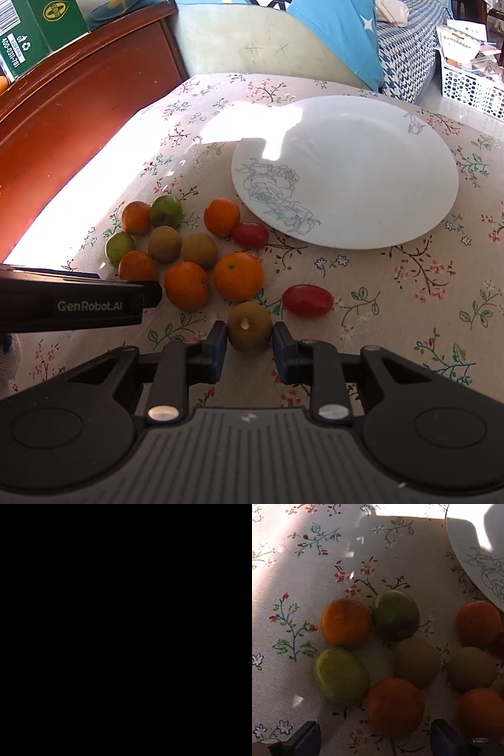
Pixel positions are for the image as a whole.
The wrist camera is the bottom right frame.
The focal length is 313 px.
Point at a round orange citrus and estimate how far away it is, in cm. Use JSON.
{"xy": [395, 706], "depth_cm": 15.6}
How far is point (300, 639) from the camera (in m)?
0.197
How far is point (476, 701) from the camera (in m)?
0.158
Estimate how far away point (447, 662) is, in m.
0.184
